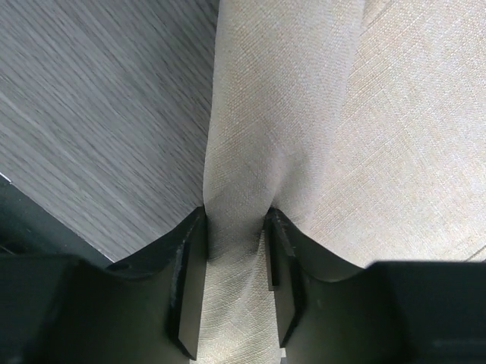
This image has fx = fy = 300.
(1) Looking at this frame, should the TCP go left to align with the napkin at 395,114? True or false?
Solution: False.
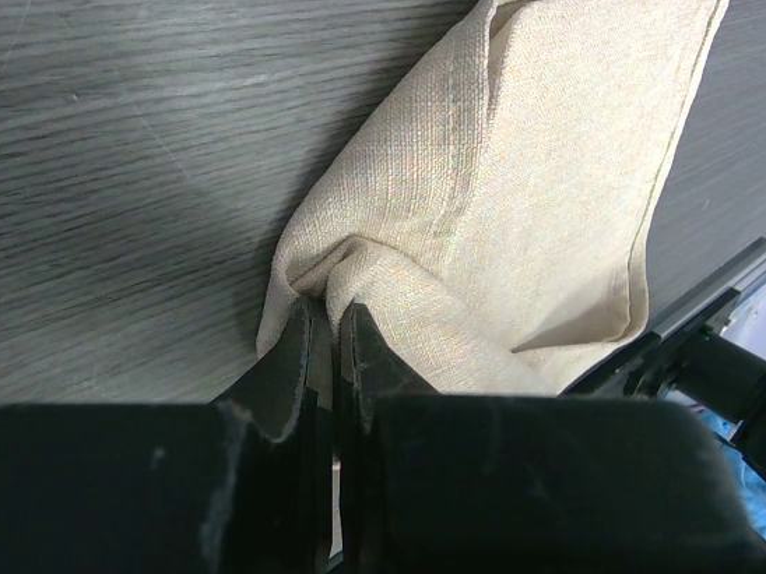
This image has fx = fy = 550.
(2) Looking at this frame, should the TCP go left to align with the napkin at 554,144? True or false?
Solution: False.
